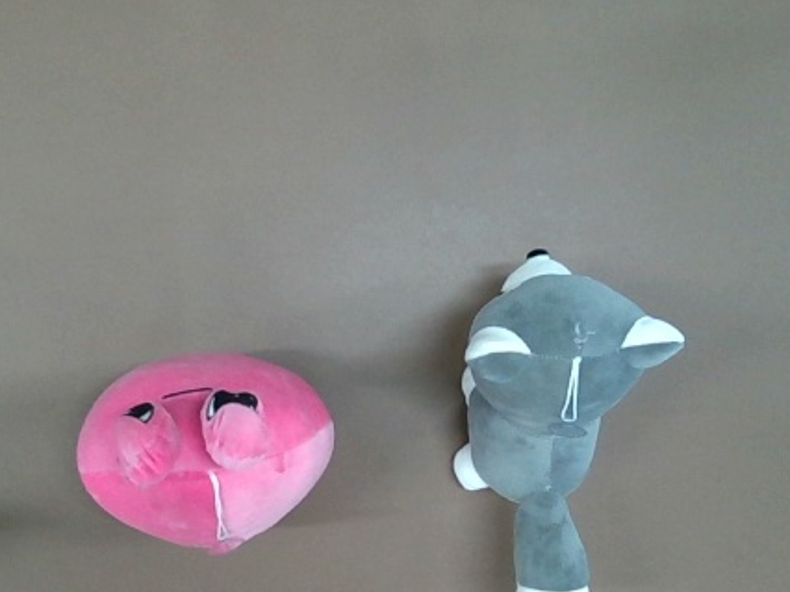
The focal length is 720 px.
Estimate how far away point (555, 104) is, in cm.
59.6
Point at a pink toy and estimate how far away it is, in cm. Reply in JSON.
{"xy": [204, 448], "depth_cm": 46.9}
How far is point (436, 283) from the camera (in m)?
0.611
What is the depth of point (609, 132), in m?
0.598
